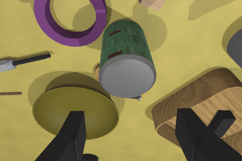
[request] Which of the bolt and the driver bit at (9, 94) is closer to the fingertips?
[reply] the bolt
[request] need to line up on the roll of tape at (52, 25), how much each way
[reply] 11 centimetres to the left, then 6 centimetres up
[request] what's the side-to-side gap from the fingers to the screwdriver at (13, 63)
[reply] 20 centimetres to the left
[request] Is the bin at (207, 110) or the bowl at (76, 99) nearer my end effector?
[reply] the bowl
[request] If the hand keeps moving straight where it points, how far until the fingertips are level with the screwdriver at (13, 63)?
[reply] 19 centimetres
[request] which way in the cam pic up or down so the jaws face the can
[reply] up
[request] Report the distance the roll of tape at (52, 25) lies ahead of the fingertips along the gripper's heading.
[reply] 16 centimetres
[request] How far ahead of your fingertips is the can, counting only the way the gripper faces?
[reply] 8 centimetres
